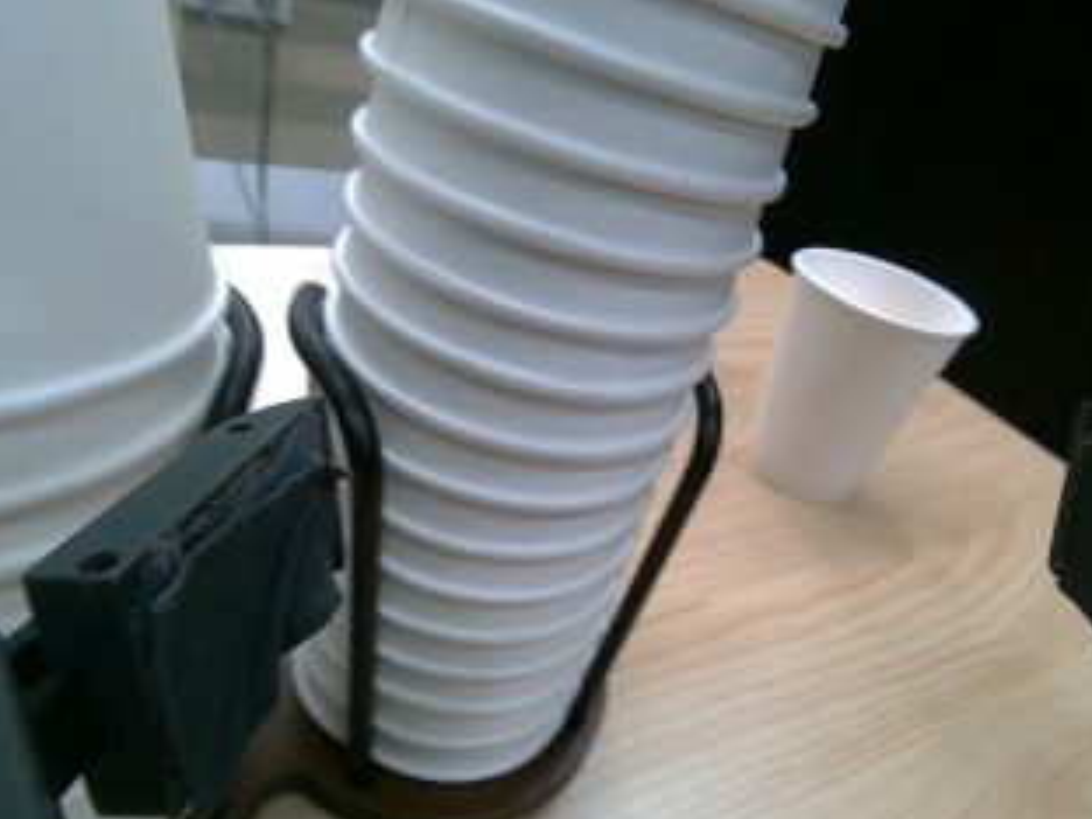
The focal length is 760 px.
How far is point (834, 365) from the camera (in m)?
0.349
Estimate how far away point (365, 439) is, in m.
0.150
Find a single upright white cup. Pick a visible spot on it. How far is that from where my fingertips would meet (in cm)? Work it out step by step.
Where the fingertips would meet: pixel (683, 467), depth ≈ 11.4 cm
Single upright white cup: pixel (848, 369), depth ≈ 34.6 cm
Ahead = object depth - fingertip depth = 34.6 - 11.4 = 23.2 cm
Right of the fingertips ≈ 9.5 cm
Down from the fingertips ≈ -2.9 cm
Straight-line distance = √(ahead² + right² + down²) = √(23.2² + 9.5² + (-2.9)²) = 25.2 cm
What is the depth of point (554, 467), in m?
0.154
